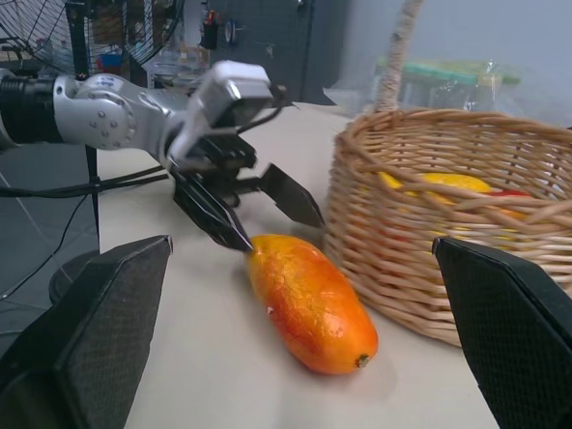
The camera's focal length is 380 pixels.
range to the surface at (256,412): 19.5 cm
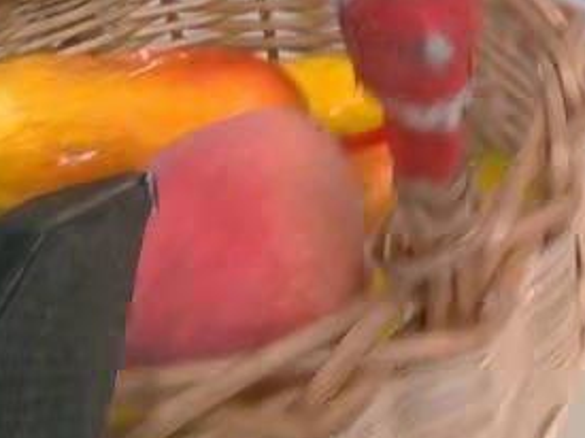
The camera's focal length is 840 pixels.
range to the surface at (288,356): 12.8 cm
